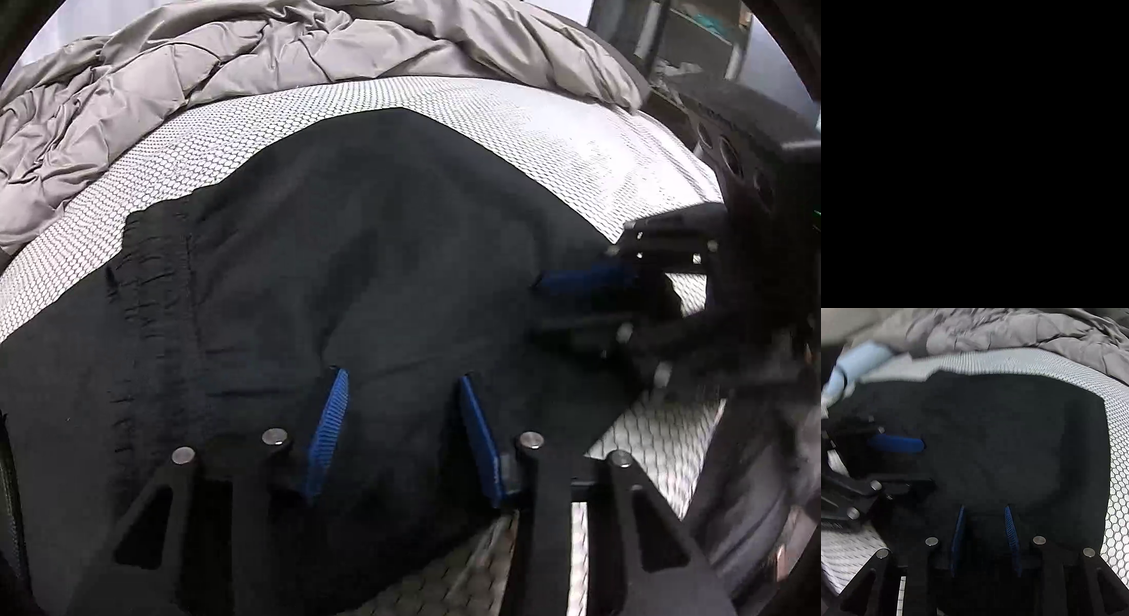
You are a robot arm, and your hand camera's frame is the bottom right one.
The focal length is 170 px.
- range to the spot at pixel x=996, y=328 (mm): 459
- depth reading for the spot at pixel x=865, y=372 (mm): 604
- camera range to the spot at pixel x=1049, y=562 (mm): 60
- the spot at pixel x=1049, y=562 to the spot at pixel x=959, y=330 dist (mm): 718
